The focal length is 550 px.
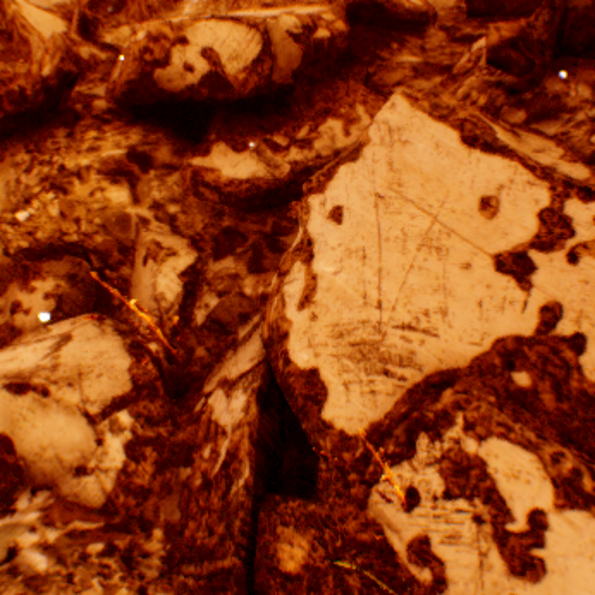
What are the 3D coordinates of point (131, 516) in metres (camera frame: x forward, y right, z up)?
(2.79, -0.80, -1.02)

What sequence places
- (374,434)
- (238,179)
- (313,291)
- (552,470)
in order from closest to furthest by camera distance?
(552,470) < (374,434) < (313,291) < (238,179)

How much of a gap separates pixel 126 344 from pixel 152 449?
0.66m

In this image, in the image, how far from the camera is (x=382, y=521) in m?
2.47

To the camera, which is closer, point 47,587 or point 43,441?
point 47,587

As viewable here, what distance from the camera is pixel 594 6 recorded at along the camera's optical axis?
3.18 metres

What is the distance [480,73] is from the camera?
12.5 feet

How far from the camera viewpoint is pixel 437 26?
16.6ft

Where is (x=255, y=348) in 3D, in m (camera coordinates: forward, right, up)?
(3.15, -0.24, -0.26)

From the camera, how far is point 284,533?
248 cm

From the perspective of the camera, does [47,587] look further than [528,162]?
No

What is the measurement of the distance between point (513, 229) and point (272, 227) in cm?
179

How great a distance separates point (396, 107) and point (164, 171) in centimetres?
185

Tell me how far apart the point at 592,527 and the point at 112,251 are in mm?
3123

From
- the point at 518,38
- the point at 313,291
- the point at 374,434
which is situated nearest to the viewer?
the point at 374,434

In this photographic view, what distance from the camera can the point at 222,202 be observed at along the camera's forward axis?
12.8 ft

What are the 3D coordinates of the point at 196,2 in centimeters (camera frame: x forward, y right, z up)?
(571, -112, 328)

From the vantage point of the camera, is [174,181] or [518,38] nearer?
[518,38]

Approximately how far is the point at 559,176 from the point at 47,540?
2891 millimetres

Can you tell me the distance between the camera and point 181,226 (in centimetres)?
384

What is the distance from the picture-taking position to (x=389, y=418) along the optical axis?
2581mm

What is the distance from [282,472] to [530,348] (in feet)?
4.38

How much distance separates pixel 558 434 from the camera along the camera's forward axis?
2.34 meters
